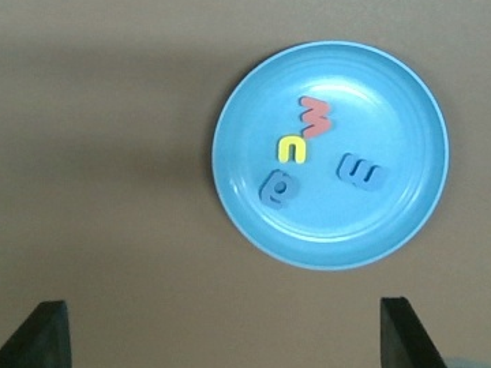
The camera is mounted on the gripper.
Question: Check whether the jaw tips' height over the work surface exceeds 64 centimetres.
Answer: Nope

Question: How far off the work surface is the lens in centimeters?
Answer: The camera is at 45.2 centimetres.

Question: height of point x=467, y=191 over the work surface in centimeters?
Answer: It's 0.0 centimetres up.

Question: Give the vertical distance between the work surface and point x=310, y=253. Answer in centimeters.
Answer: It's 1.5 centimetres up.

